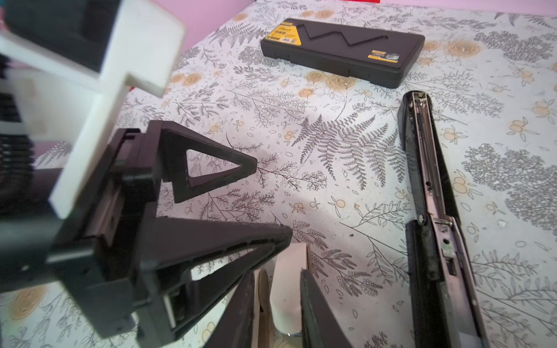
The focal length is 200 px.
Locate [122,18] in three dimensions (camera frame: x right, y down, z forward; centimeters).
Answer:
(-5.2, -4.8, 6.4)

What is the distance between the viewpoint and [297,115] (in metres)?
0.280

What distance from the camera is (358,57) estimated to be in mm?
279

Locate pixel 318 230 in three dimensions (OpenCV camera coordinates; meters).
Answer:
(0.038, 0.051, 0.194)

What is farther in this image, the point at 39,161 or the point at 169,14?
the point at 39,161

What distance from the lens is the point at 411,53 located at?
0.262 m

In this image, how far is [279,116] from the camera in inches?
11.27

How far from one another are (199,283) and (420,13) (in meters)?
0.500

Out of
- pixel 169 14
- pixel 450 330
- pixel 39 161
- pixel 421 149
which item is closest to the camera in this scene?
pixel 169 14

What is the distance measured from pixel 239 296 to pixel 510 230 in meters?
0.221

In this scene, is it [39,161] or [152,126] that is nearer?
[152,126]

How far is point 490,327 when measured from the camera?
0.140m

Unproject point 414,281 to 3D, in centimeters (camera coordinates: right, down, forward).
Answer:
(10.2, 7.5, 15.4)

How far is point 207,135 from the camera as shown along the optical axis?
295mm

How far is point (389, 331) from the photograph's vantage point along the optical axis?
148 mm

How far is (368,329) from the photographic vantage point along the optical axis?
0.150 meters

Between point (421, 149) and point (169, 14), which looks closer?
point (169, 14)

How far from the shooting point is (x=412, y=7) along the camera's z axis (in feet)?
1.207

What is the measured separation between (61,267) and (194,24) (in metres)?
0.605

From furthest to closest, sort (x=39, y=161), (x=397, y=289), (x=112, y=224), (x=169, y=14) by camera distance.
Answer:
(x=39, y=161), (x=397, y=289), (x=112, y=224), (x=169, y=14)

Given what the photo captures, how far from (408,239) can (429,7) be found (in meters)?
0.416

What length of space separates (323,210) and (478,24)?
37.6 centimetres
